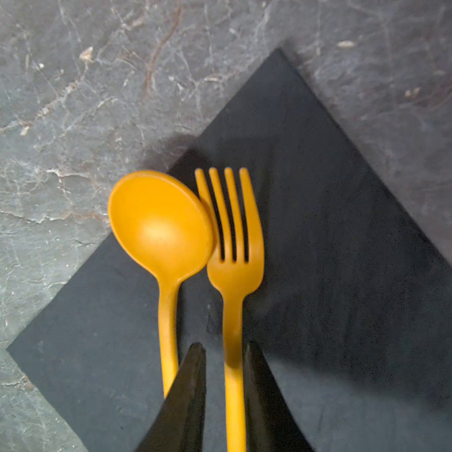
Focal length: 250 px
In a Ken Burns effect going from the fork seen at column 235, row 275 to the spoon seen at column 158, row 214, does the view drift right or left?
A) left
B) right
A
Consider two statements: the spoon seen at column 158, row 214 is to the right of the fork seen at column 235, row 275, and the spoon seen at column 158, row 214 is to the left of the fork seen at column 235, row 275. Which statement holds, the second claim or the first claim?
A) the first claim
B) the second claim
B
